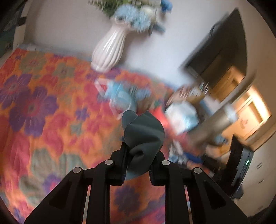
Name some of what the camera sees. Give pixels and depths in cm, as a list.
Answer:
- masks [119, 96]: 22.1 cm
- vase [108, 50]: 24.6 cm
- bunched teal cloth [143, 134]: 9.3 cm

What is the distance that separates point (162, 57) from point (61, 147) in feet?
1.745

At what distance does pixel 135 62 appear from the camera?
453 mm

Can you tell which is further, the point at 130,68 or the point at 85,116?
the point at 130,68

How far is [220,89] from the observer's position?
70.5cm

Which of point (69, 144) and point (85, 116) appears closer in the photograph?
point (69, 144)

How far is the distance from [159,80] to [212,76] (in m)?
0.396

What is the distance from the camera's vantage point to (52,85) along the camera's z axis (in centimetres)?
17.3

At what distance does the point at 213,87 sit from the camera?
647 mm

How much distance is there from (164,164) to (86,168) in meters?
0.121

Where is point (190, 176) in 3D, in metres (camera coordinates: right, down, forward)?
(0.041, 0.047, 0.063)

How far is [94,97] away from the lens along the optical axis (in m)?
0.226

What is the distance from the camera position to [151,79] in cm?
46.1

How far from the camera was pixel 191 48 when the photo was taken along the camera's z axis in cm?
43.4

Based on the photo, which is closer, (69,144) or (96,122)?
(69,144)

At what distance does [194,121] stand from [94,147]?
1.024ft

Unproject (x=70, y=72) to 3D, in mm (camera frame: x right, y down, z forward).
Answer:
(-174, -112, 223)

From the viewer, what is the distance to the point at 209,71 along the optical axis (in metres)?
0.482
